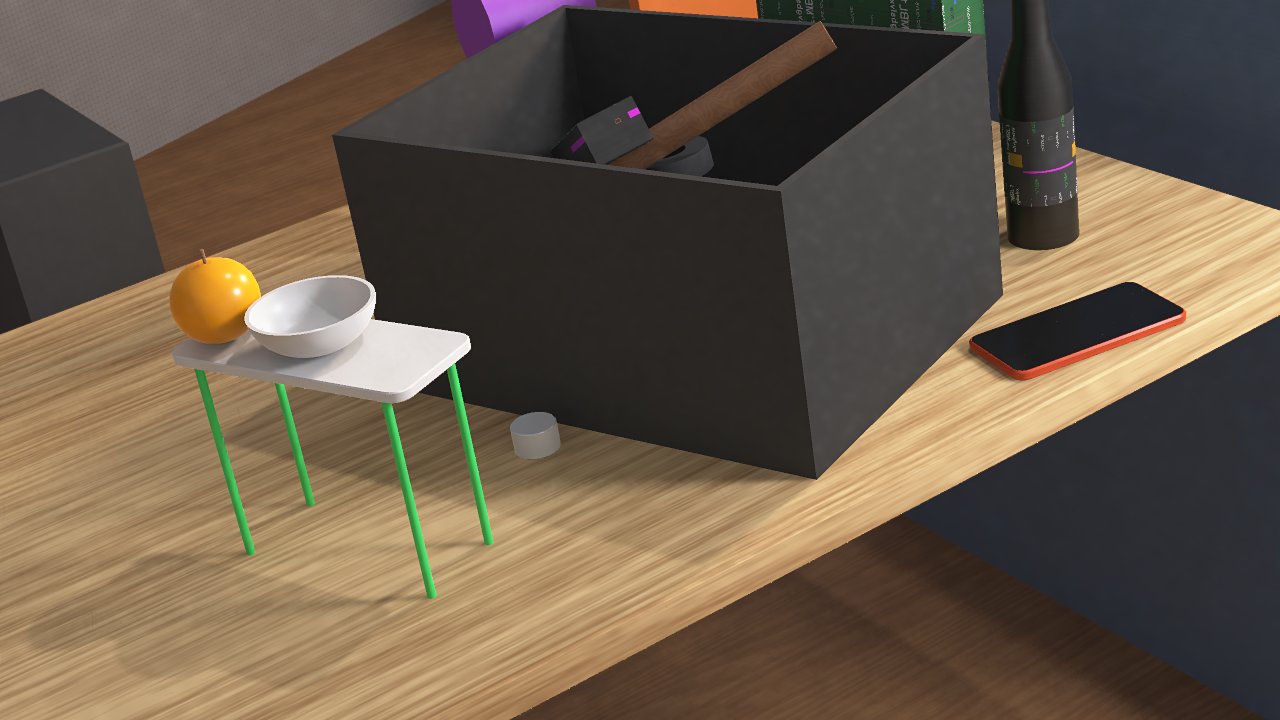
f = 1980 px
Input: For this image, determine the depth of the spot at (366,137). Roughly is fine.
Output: The camera sees the spot at (366,137) at a depth of 1.5 m.
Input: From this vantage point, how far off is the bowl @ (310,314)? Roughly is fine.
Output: The picture puts the bowl @ (310,314) at a depth of 1.3 m.
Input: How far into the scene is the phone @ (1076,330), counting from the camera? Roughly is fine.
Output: The phone @ (1076,330) is at a depth of 1.5 m.
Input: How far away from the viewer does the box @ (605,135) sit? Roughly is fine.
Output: Measured from the camera, the box @ (605,135) is 1.5 m away.
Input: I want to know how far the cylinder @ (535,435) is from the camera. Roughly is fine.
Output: The depth of the cylinder @ (535,435) is 1.5 m.
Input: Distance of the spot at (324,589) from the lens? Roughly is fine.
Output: The camera's distance to the spot at (324,589) comes out to 1.4 m.
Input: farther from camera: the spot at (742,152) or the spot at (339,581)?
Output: Between the spot at (742,152) and the spot at (339,581), the one lying at greater depth is the spot at (742,152).
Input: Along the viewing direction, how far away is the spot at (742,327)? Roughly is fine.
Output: From the lens, the spot at (742,327) is about 1.4 m away.
